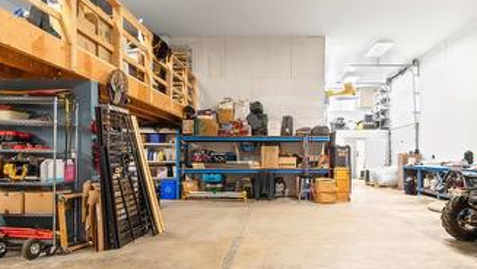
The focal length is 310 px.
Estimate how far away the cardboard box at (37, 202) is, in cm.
373.3
